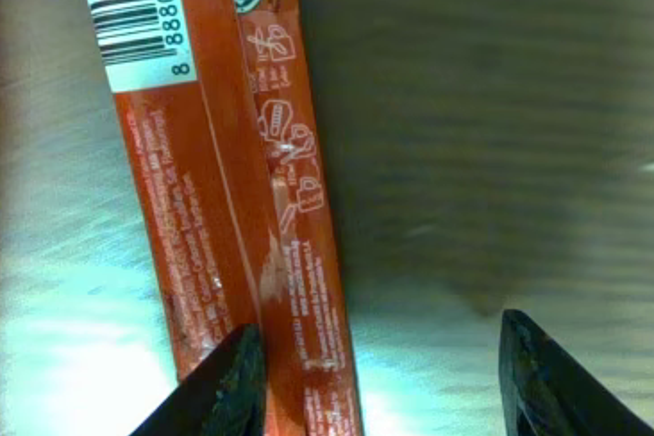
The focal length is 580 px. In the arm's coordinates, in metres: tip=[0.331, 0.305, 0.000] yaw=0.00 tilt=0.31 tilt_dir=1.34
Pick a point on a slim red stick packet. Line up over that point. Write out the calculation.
Slim red stick packet: pixel (243, 259)
Where the gripper would land: (363, 342)
Error right in the image ~ -0.021 m
Error up in the image ~ 0.017 m
Image right, in the arm's axes = (cos(yaw), sin(yaw)) = (cos(0.00), sin(0.00)) = (1.000, 0.000)
Image up, in the arm's axes = (-sin(yaw), cos(yaw)) = (0.000, 1.000)
Move = error right * image right + error up * image up = -0.021 * (1.000, 0.000) + 0.017 * (0.000, 1.000) = (-0.021, 0.017) m
Goal = tip + move = (0.331, 0.305) + (-0.021, 0.017) = (0.310, 0.322) m
Distance to move = sqrt((-0.021)**2 + 0.017**2) = 0.027 m
Lined up before moving (within 0.02 m)? 0.027 >= 0.02, so no
